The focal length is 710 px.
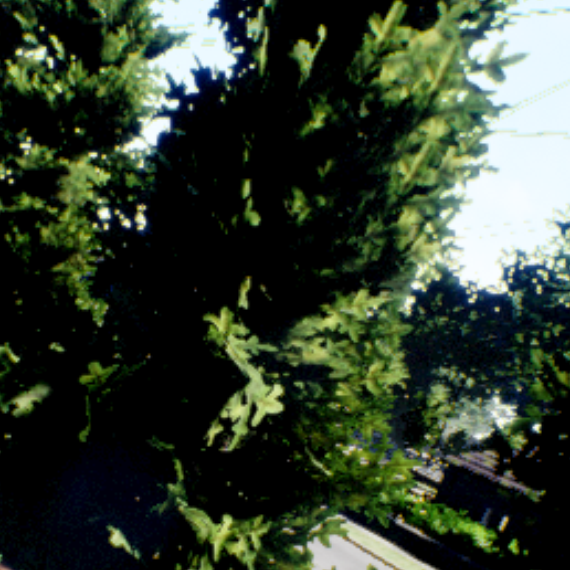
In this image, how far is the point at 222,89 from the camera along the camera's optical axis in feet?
22.7

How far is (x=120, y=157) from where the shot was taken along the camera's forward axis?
12724 millimetres

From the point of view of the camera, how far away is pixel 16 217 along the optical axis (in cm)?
1164

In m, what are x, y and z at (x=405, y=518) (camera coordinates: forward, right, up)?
(25.30, 4.39, -8.68)

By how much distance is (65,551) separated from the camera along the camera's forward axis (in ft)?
19.7

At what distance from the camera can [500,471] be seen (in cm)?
459

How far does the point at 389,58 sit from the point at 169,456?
4279 millimetres

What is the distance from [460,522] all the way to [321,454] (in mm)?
18411

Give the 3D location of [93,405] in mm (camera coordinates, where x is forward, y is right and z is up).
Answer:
(6223, -1751, -1125)

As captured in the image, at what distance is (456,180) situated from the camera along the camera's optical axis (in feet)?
24.1

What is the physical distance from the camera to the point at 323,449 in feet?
24.3

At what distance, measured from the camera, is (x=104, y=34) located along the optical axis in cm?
1185

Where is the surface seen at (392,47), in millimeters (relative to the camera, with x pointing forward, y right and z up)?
(7739, 998, 2205)

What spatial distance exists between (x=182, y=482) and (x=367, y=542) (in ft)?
57.8

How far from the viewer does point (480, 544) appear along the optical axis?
2292 cm
